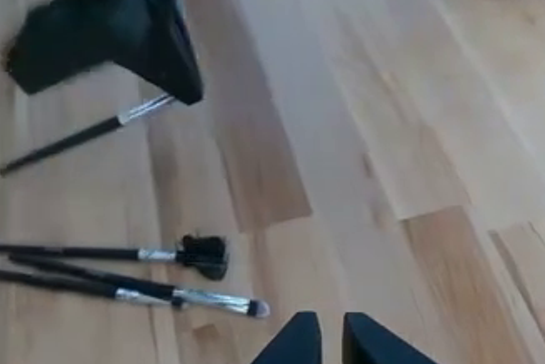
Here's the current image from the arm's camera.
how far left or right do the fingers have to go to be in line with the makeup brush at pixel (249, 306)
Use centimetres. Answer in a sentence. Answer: With respect to the gripper tips, the lateral displacement of the makeup brush at pixel (249, 306) is 3.0 cm to the left.
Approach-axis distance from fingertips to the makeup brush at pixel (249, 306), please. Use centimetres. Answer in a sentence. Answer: The forward offset of the makeup brush at pixel (249, 306) from the gripper's fingertips along the gripper's axis is 15.8 cm.
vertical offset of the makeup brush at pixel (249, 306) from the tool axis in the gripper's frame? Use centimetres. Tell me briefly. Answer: Move 7.6 cm down.
